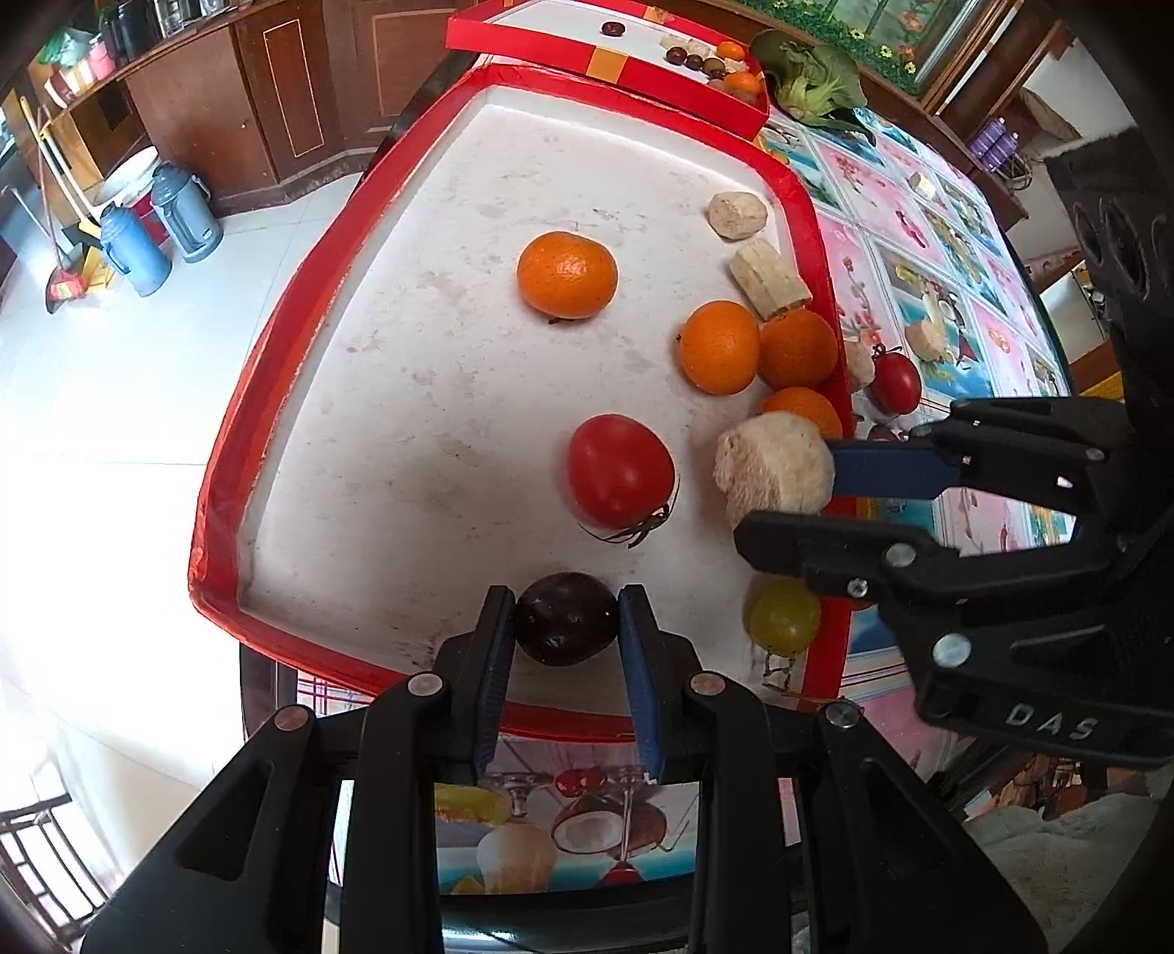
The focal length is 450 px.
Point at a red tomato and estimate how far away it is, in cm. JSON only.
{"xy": [621, 470], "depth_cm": 12.4}
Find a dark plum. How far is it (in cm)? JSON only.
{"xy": [565, 618], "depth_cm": 11.2}
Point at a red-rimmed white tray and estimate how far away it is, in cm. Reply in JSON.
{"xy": [308, 382], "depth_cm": 13.6}
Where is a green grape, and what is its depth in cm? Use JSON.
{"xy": [781, 615], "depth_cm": 13.4}
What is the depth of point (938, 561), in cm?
6.7
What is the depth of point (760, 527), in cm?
10.9
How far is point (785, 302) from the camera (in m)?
0.171
